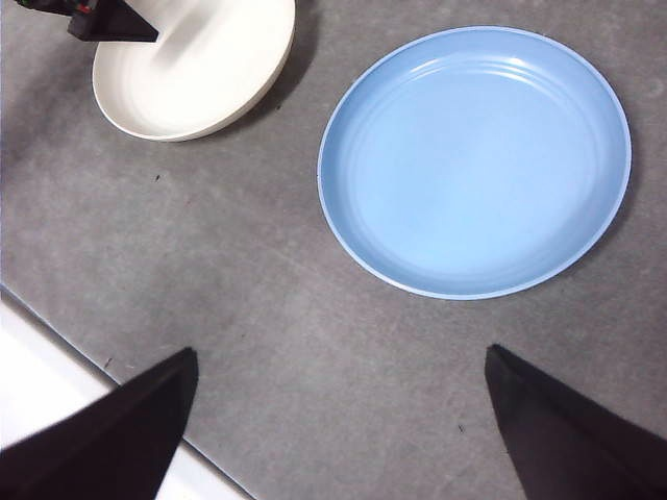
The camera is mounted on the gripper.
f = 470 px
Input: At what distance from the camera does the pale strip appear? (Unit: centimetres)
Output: 37.6 cm
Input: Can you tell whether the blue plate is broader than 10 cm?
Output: yes
